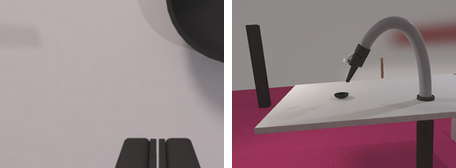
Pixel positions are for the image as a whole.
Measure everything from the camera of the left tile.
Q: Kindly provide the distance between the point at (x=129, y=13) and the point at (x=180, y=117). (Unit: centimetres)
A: roughly 8.1 centimetres
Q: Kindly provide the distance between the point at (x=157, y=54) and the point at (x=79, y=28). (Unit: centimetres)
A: roughly 6.2 centimetres
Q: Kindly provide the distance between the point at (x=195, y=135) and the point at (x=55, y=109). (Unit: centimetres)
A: roughly 10.2 centimetres
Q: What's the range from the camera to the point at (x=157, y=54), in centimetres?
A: Estimated at 22.0 centimetres.
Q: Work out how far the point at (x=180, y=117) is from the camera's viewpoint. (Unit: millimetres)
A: Estimated at 211 millimetres.
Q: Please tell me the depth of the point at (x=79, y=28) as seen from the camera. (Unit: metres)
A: The point at (x=79, y=28) sits about 0.243 metres away.
